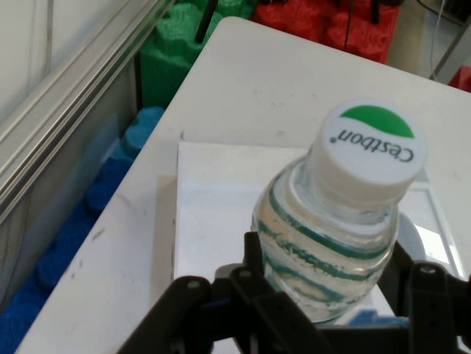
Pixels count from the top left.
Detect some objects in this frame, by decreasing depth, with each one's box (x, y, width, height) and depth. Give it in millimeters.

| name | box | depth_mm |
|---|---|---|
| blue plastic block | [110, 141, 25, 21] | 906 |
| blue plastic block | [122, 107, 42, 52] | 891 |
| green plastic block | [140, 0, 116, 108] | 878 |
| blue plastic block | [85, 159, 47, 58] | 801 |
| blue plastic block | [64, 199, 34, 30] | 795 |
| blue plastic block | [35, 221, 57, 70] | 710 |
| blue plastic block | [10, 271, 40, 38] | 694 |
| blue plastic block | [0, 302, 40, 52] | 646 |

